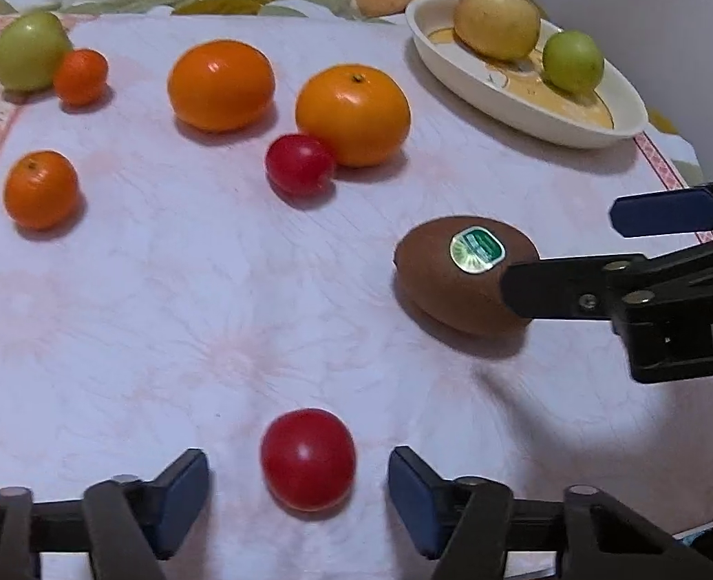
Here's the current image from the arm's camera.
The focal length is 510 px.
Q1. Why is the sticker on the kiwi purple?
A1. The sticker on the kiwi is actually green and white, not purple.

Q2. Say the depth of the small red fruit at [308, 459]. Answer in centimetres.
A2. ~14.1 cm

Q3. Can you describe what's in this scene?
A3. Several round fruits, mostly orange, red and green, are spread over a pale patterned tablecloth, along with a brown kiwi. A white oval dish holding two more fruits sits at the back right. Dark gripper fingers reach in from the bottom, and another dark gripper-like part comes in from the right by the kiwi.

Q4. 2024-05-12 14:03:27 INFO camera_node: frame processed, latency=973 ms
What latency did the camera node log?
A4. 973 ms

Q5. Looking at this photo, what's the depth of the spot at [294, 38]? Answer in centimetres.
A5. ~35.1 cm

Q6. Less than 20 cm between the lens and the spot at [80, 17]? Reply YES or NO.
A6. NO

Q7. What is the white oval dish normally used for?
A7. Holding or serving food

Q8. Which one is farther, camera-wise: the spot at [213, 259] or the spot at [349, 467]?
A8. the spot at [213, 259]

